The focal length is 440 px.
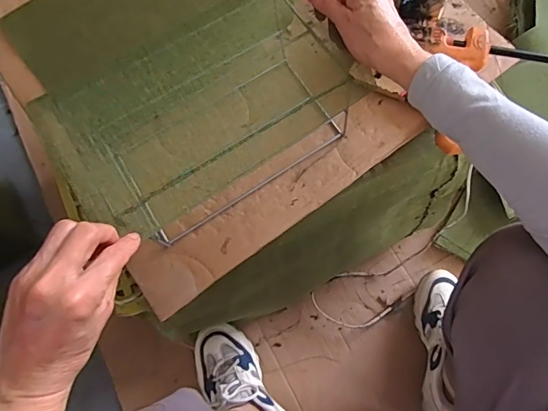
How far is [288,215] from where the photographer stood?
51.4 cm

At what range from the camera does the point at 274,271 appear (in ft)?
1.839

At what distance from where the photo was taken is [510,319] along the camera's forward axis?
1.180ft

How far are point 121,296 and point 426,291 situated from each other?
48.8 centimetres

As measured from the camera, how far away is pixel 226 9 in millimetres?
413

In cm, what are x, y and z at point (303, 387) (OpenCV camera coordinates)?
(5.5, 30.7, 76.9)

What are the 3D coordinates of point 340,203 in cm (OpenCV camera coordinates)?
(8.4, -0.3, 53.3)

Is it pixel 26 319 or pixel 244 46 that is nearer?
pixel 26 319

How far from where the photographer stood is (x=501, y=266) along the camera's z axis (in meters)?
0.366

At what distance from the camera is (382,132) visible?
20.89 inches

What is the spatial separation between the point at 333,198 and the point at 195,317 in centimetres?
22.8

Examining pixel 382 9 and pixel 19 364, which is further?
pixel 382 9

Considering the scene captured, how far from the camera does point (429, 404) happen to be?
2.302 feet

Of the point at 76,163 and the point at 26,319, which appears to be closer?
the point at 26,319

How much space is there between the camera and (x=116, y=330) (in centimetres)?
82.0

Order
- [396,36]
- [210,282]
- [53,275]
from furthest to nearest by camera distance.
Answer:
[210,282] > [396,36] > [53,275]

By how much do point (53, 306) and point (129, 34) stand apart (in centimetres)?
41.8

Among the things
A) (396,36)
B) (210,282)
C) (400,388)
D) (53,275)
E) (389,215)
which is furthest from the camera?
(400,388)

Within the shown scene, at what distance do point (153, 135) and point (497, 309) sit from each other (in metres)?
0.336

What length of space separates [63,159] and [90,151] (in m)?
0.022

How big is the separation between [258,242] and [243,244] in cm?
1.7

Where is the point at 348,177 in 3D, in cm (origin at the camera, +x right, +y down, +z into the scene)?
(9.2, -3.5, 52.1)

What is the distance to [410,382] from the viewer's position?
0.752 m
